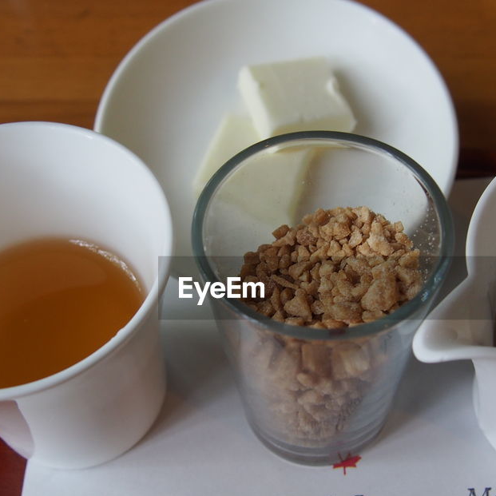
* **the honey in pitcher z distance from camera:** 187 mm
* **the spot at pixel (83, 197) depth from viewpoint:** 188 mm
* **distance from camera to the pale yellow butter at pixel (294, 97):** 227 mm
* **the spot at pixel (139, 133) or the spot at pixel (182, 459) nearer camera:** The spot at pixel (182, 459)
